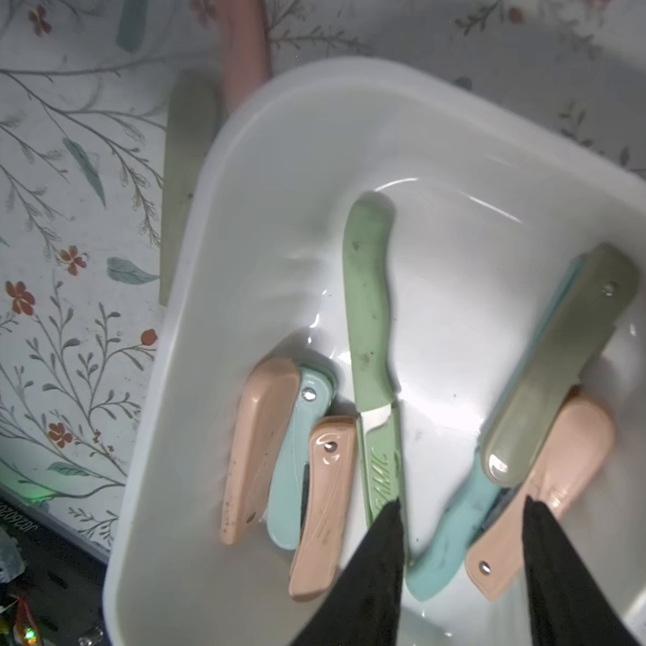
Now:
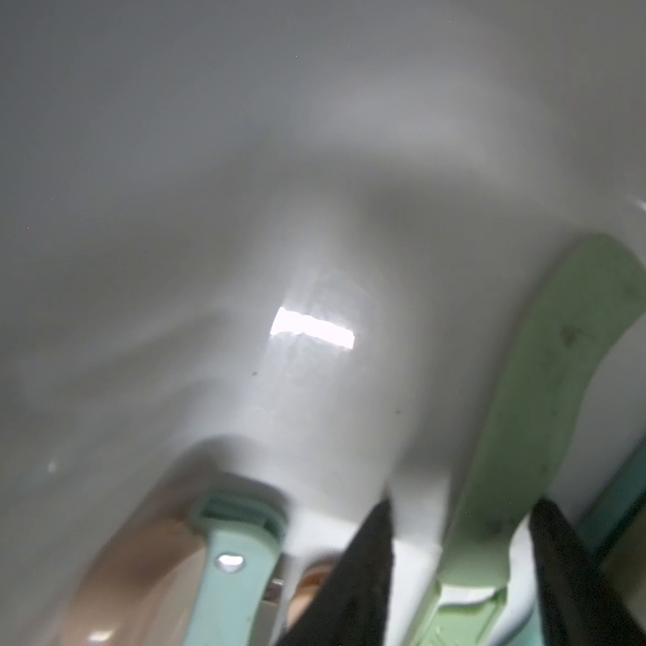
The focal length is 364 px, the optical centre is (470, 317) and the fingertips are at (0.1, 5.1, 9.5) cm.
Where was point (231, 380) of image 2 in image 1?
[316, 295]
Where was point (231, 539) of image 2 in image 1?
[311, 378]
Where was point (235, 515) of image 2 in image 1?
[314, 368]
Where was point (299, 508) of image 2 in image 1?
[343, 373]
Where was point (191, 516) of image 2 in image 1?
[294, 363]
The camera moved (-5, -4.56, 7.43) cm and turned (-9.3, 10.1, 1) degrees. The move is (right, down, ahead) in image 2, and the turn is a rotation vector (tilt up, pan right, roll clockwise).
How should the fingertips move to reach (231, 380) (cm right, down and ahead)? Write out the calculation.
In image 1: (316, 295)
Lens distortion: small
Corrected for the turn = (316, 295) rotated by (9.3, -10.1, -1) degrees = (227, 233)
Parallax in y = 233 - 380 = -147 px
Pixels from centre = 233 - 317 = -84 px
Depth = (focal length * move down - pixels from centre * move ahead) / parallax = (364 * (-4.56) - (-84) * 7.43) / (-147) = (-1659.84 - (-624.12)) / (-147) = -1035.72 / (-147) = 7.0 cm
Right of the camera = (x - centre x) * depth / focal length = (231 - 470) * 7.0 / 364 = -4.6 cm
Down from the camera = (y - centre y) * depth / focal length = (380 - 317) * 7.0 / 364 = 1.2 cm
From the fingertips = (right, down, depth) - fingertips = (-4.6, 1.2, 7.0) - (0.1, 5.1, 9.5) = (-4.7, -3.9, -2.5) cm
Would closing now pinch that exact spot? no
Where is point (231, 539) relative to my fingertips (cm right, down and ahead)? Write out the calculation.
In image 1: (311, 378)
Lens distortion: small
Corrected for the turn = (311, 378) rotated by (9.3, -10.1, -1) degrees = (231, 325)
Parallax in y = 325 - 539 = -214 px
Pixels from centre = 325 - 317 = 8 px
Depth = (focal length * move down - pixels from centre * move ahead) / parallax = (364 * (-4.56) - 8 * 7.43) / (-214) = (-1659.84 - 59.44) / (-214) = -1719.28 / (-214) = 8.0 cm
Right of the camera ≈ -5.3 cm
Down from the camera ≈ 4.6 cm
From the fingertips = (right, down, depth) - fingertips = (-5.3, 4.6, 8.0) - (0.1, 5.1, 9.5) = (-5.4, -0.5, -1.5) cm
Would closing now pinch that exact spot? no
